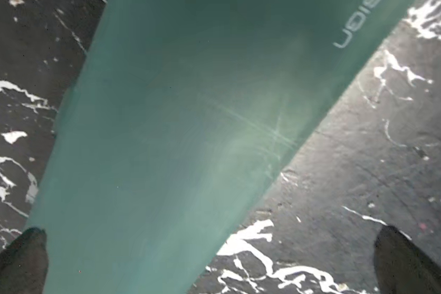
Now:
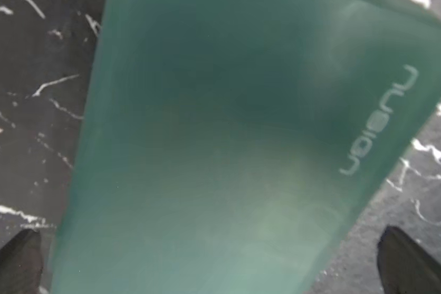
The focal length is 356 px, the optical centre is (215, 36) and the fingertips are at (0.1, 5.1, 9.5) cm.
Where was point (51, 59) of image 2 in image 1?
out of view
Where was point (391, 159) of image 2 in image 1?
[377, 41]
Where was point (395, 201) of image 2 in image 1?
[368, 118]
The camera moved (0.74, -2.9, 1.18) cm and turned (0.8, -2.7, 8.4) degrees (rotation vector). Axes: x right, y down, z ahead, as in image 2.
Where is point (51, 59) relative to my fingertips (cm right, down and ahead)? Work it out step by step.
In image 1: out of view, so can't triangulate
Depth by eye ≈ 10.4 cm
Right of the camera = (x − centre x) × depth ÷ focal length = (51 − 215) × 10.4 ÷ 356 = -4.8 cm
Down from the camera = (y − centre y) × depth ÷ focal length = (59 − 36) × 10.4 ÷ 356 = 0.7 cm
From the fingertips = (right, down, depth) − fingertips = (-4.8, 0.7, 10.4) − (0.1, 5.1, 9.5) = (-4.9, -4.4, 0.9) cm
Between the fingers? no
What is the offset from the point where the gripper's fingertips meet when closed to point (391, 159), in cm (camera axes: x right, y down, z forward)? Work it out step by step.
In image 1: (377, 41)
Lens distortion: small
Without the rotation = (377, 41) rotated by (-0.8, 2.7, -8.4) degrees = (397, 21)
Parallax in y = 21 − 159 = -138 px
Pixels from centre = 21 − 36 = -15 px
Depth = (focal length × move down − pixels from centre × move ahead) ÷ parallax = (356 × (-2.9) − (-15) × 1.18) ÷ (-138) = (-1032.4 − (-17.7)) ÷ (-138) = -1014.7 ÷ (-138) = 7.4 cm
Right of the camera ≈ 3.7 cm
Down from the camera ≈ 2.4 cm
From the fingertips = (right, down, depth) − fingertips = (3.7, 2.4, 7.4) − (0.1, 5.1, 9.5) = (3.6, -2.7, -2.1) cm
Between the fingers? no
